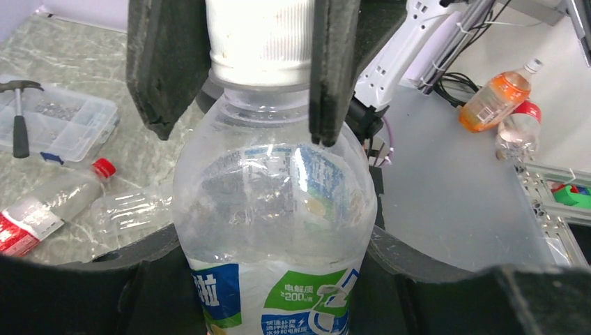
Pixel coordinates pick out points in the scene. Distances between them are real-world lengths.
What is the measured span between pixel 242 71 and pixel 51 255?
523 millimetres

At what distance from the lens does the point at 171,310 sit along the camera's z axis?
0.259ft

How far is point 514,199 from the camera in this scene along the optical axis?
27.57 inches

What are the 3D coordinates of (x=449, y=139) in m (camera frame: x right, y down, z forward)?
(0.395, -0.075, 0.762)

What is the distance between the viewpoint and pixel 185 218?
0.269 ft

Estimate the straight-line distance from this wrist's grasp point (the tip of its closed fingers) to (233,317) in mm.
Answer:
67

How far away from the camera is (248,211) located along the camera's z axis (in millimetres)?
75

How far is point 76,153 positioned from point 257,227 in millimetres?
545

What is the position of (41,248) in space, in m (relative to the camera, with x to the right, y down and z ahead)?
(-0.371, 0.116, 0.436)

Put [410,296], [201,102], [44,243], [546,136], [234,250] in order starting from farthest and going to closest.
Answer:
1. [546,136]
2. [201,102]
3. [44,243]
4. [234,250]
5. [410,296]

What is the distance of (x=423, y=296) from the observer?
2.05 inches

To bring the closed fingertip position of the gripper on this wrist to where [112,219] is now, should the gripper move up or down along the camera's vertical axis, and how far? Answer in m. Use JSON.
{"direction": "down", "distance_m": 0.063}

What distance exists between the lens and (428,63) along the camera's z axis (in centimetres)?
81.9

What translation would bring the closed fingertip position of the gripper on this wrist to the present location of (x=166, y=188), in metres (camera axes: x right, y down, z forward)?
(-0.219, 0.017, 0.380)

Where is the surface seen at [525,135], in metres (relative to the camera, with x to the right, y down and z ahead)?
(0.575, -0.086, 0.743)

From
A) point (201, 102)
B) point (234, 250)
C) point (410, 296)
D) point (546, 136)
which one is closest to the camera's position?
point (410, 296)

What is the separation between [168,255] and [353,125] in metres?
0.512

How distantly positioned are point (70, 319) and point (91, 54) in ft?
2.597

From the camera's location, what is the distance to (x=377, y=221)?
0.581m

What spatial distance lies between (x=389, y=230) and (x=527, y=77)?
1.635ft

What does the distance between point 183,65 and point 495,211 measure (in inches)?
30.46

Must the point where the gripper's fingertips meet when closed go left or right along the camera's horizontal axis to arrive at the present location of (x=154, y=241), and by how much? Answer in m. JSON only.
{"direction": "left", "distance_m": 0.035}

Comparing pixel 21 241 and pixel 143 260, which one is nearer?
pixel 143 260

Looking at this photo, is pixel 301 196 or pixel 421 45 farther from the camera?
pixel 421 45

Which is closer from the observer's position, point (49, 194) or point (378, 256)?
point (378, 256)

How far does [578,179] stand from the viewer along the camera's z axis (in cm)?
77.0

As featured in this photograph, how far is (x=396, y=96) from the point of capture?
2.665ft
